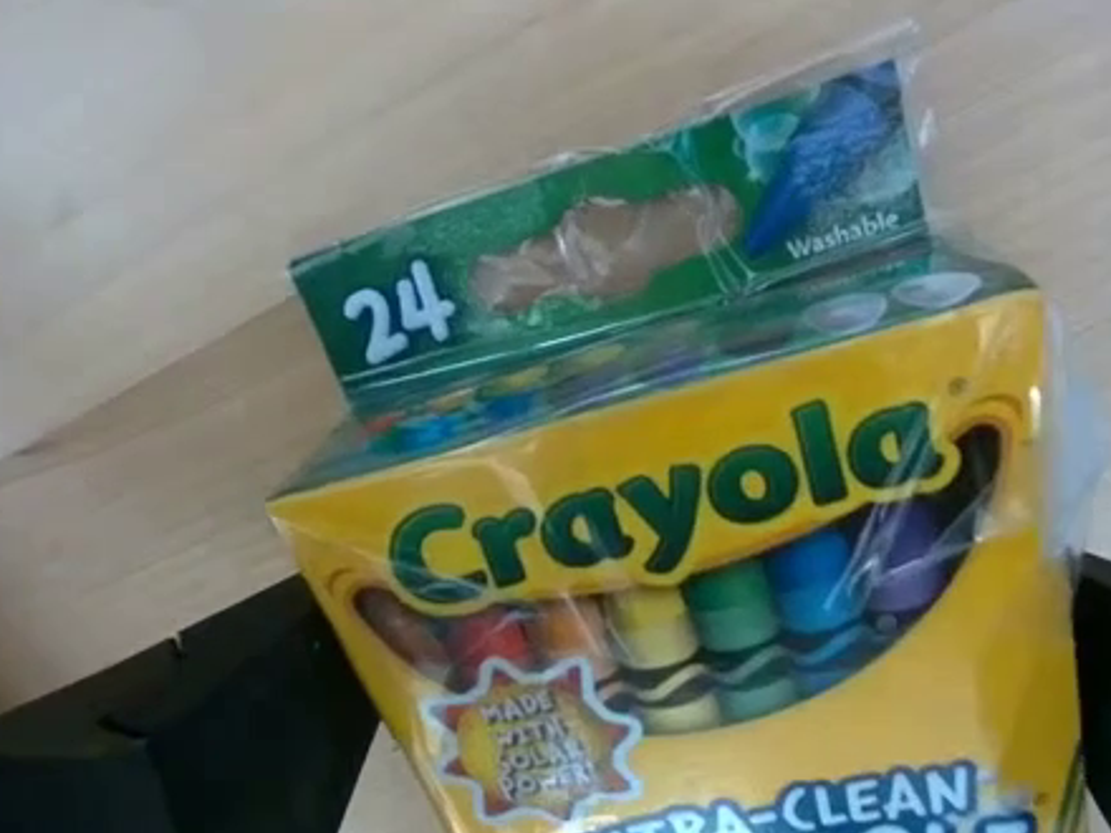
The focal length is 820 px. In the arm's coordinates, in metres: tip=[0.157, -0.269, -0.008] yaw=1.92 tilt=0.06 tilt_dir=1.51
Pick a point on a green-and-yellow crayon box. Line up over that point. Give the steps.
Green-and-yellow crayon box: at (685, 607)
Going straight down, the gripper lands at: (691, 577)
Error right in the picture ≈ -0.004 m
Error up in the picture ≈ 0.014 m (measured parallel to the ground, though from here the point appears below the landing spot)
Picture right, in the arm's axes = (cos(yaw), sin(yaw)) = (cos(1.92), sin(1.92)) = (-0.342, 0.940)
Picture up, in the arm's axes = (-sin(yaw), cos(yaw)) = (-0.940, -0.342)
Move = error right × picture right + error up × picture up = -0.004 × (-0.342, 0.940) + 0.014 × (-0.940, -0.342) = (-0.012, -0.009) m
Goal = tip + move = (0.157, -0.269) + (-0.012, -0.009) = (0.145, -0.278) m
Length of the move = √((-0.012)² + (-0.009)²) = 0.015 m
Already lined up (within 0.02 m)? 0.015 < 0.02, so yes
